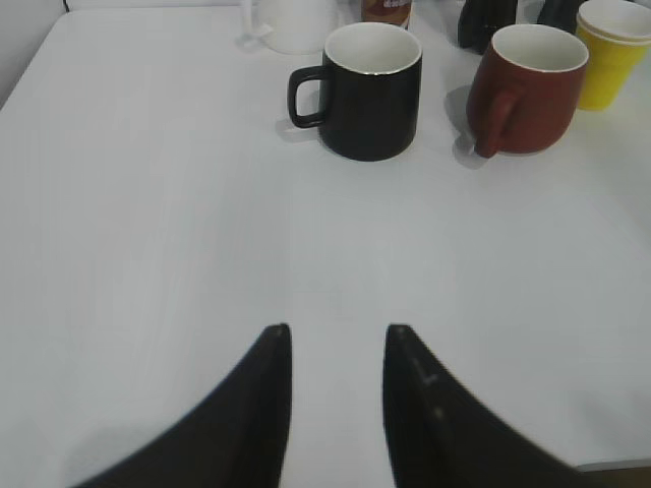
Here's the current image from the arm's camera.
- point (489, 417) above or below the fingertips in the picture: Below.
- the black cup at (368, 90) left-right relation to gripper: Right.
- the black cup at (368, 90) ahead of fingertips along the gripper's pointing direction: 29.7 centimeters.
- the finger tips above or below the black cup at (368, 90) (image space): Below.
